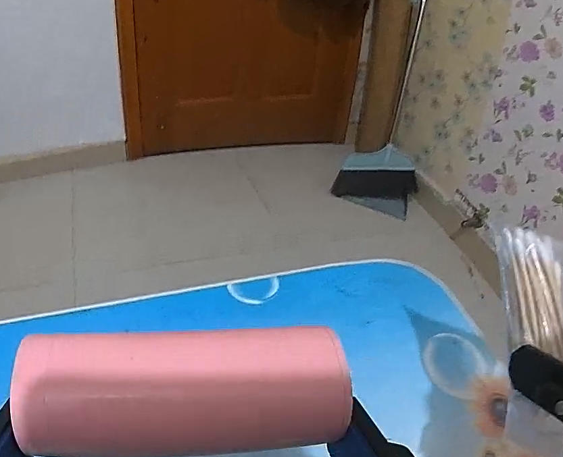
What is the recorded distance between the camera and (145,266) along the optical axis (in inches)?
41.16

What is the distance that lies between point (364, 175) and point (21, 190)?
1180 mm

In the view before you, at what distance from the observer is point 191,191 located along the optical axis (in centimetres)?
134.2

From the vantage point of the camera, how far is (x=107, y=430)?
0.260 feet

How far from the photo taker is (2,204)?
45.98 inches

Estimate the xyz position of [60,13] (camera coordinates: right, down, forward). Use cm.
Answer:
(-63.4, -71.3, 104.9)

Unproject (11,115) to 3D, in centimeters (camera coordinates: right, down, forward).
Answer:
(-88.6, -42.4, 116.6)

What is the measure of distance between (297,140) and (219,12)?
2.049ft

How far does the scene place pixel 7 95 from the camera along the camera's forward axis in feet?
3.666

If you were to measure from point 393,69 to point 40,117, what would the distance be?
4.091 feet

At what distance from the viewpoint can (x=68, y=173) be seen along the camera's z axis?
4.426 feet

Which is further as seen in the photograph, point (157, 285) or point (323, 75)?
point (323, 75)

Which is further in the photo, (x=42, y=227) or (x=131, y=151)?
(x=131, y=151)

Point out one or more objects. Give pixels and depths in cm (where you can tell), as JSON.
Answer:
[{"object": "pink cylinder", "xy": [180, 391], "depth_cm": 8.6}, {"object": "bench", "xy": [149, 299]}]

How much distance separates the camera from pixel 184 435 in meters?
0.085

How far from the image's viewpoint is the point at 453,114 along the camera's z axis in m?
1.291

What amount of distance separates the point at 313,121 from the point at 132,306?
1.538 meters

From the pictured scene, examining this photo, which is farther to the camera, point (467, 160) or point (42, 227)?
point (467, 160)
